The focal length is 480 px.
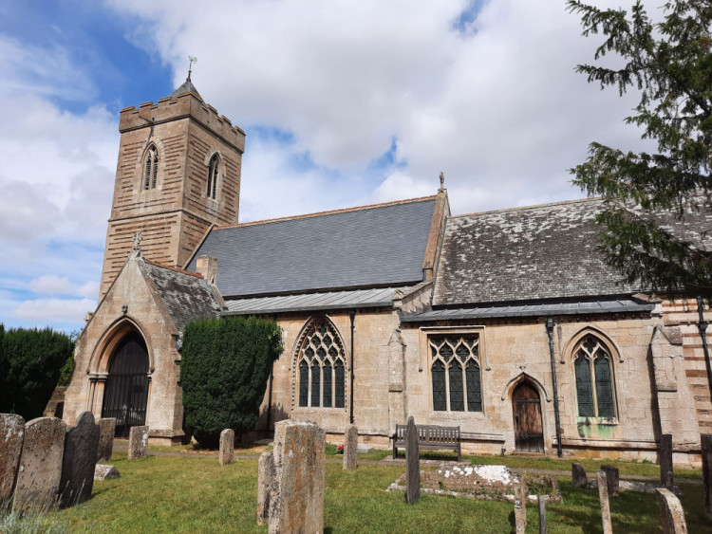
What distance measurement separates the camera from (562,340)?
15523 millimetres

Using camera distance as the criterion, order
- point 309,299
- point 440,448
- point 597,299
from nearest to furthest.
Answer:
point 440,448 < point 597,299 < point 309,299

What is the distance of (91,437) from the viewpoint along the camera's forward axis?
30.8 feet

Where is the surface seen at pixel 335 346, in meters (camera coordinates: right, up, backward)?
(-0.79, -3.09, -18.50)

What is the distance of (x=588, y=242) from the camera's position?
1906cm

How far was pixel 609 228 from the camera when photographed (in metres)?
8.22

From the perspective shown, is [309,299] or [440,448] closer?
[440,448]

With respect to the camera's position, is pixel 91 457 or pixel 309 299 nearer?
pixel 91 457

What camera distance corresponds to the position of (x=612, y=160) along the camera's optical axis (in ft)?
27.1

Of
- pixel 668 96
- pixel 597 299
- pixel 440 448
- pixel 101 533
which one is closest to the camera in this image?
pixel 101 533

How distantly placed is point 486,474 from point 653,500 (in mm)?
3160

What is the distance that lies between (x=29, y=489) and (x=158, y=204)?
22.1m

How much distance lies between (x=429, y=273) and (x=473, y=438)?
655 centimetres

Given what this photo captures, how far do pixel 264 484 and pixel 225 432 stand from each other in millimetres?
5576

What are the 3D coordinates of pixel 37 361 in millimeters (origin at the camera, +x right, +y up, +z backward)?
(-11022, -3285, -16547)

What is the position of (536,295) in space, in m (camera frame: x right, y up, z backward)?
(6.69, -1.05, -17.69)

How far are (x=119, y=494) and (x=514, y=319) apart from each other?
12315mm

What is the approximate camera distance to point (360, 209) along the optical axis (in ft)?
82.8

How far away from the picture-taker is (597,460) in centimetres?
1409

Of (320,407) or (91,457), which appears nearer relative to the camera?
(91,457)

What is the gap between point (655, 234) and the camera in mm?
7922

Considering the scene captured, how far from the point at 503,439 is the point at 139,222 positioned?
22.9 metres

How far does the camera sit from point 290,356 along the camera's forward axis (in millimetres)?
18984
